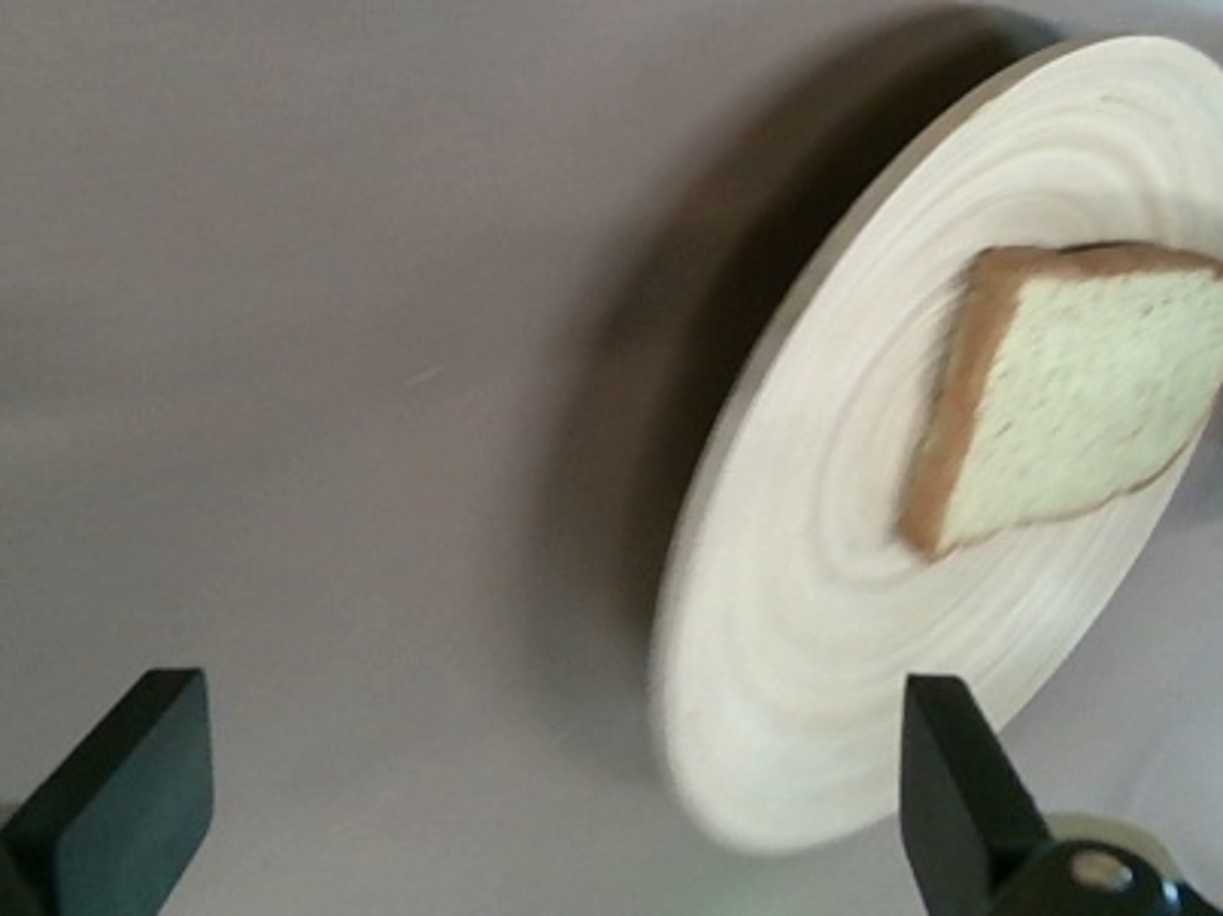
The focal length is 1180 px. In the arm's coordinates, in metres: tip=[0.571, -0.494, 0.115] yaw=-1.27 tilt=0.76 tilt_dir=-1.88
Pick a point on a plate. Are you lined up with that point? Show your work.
Plate: at (796, 605)
Spot straight below the gripper: (235, 393)
Offset right in the image ≈ 0.154 m
Offset up in the image ≈ -0.134 m
Image right, in the arm's axes = (cos(yaw), sin(yaw)) = (cos(-1.27), sin(-1.27)) = (0.296, -0.955)
Image up, in the arm's axes = (-sin(yaw), cos(yaw)) = (0.955, 0.296)
Move = offset right · image right + offset up · image up = 0.154 · (0.296, -0.955) + (-0.134) · (0.955, 0.296) = (-0.082, -0.187) m
Target = tip + move = (0.571, -0.494) + (-0.082, -0.187) = (0.489, -0.681) m
Length of the move = √((-0.082)² + (-0.187)²) = 0.204 m
Lined up (within 0.02 m)? 0.204 ≥ 0.02, so no
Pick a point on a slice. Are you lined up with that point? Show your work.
Slice: at (1094, 353)
Spot straight below the gripper: (235, 393)
Offset right in the image ≈ 0.271 m
Offset up in the image ≈ -0.074 m (measured parallel to the ground, though from here the point appears above the landing spot)
Image right, in the arm's axes = (cos(yaw), sin(yaw)) = (cos(-1.27), sin(-1.27)) = (0.296, -0.955)
Image up, in the arm's axes = (-sin(yaw), cos(yaw)) = (0.955, 0.296)
Move = offset right · image right + offset up · image up = 0.271 · (0.296, -0.955) + (-0.074) · (0.955, 0.296) = (0.010, -0.281) m
Target = tip + move = (0.571, -0.494) + (0.010, -0.281) = (0.581, -0.775) m
Length of the move = √(0.010² + (-0.281)²) = 0.281 m
Lined up (within 0.02 m)? 0.281 ≥ 0.02, so no
